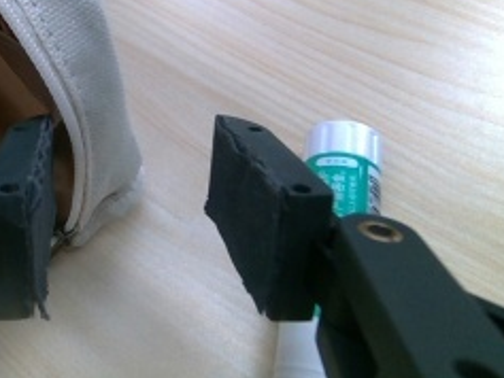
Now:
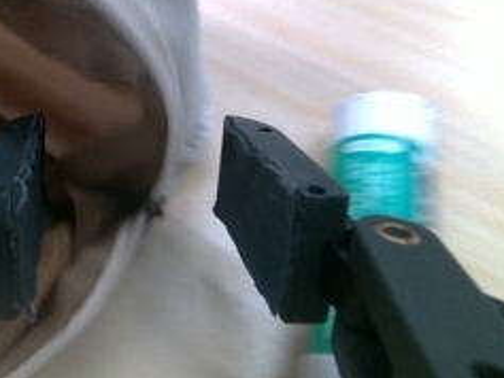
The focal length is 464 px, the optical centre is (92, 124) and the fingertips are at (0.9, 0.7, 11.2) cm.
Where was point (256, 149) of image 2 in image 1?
[244, 149]
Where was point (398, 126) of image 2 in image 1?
[353, 148]
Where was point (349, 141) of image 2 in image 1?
[317, 157]
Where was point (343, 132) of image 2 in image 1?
[311, 151]
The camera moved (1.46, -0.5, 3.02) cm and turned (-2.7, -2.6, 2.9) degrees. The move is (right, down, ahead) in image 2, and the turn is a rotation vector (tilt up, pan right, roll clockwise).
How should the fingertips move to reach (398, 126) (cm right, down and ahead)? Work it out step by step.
Same point in image 1: (353, 148)
Lens distortion: small
With the camera's turn undone = (353, 148) rotated by (2.7, 2.6, -2.9) degrees = (382, 112)
Parallax in x = 382 - 398 = -16 px
Pixels from centre = 382 - 92 = 290 px
Depth = (focal length × move right - pixels from centre × move ahead) / parallax = (464 × 1.46 - 290 × 3.02) / (-16) = (677.44 - 875.8) / (-16) = -198.36 / (-16) = 12.4 cm
Right of the camera = (x - centre x) × depth / focal length = (398 - 92) × 12.4 / 464 = 8.2 cm
Down from the camera = (y - centre y) × depth / focal length = (126 - 124) × 12.4 / 464 = 0.1 cm
From the fingertips = (right, down, depth) - fingertips = (8.2, 0.1, 12.4) - (0.9, 0.7, 11.2) = (7.3, -0.6, 1.2) cm
Between the fingers? no
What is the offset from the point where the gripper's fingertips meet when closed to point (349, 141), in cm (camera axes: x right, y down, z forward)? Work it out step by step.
Same point in image 1: (317, 157)
Lens distortion: small
With the camera's turn undone = (317, 157) rotated by (2.7, 2.6, -2.9) degrees = (344, 123)
Parallax in y = 123 - 141 = -18 px
Pixels from centre = 123 - 124 = -1 px
Depth = (focal length × move down - pixels from centre × move ahead) / parallax = (464 × (-0.5) - (-1) × 3.02) / (-18) = (-232 - (-3.02)) / (-18) = -228.98 / (-18) = 12.7 cm
Right of the camera = (x - centre x) × depth / focal length = (349 - 92) × 12.7 / 464 = 7.0 cm
Down from the camera = (y - centre y) × depth / focal length = (141 - 124) × 12.7 / 464 = 0.5 cm
From the fingertips = (right, down, depth) - fingertips = (7.0, 0.5, 12.7) - (0.9, 0.7, 11.2) = (6.1, -0.2, 1.5) cm
Between the fingers? no
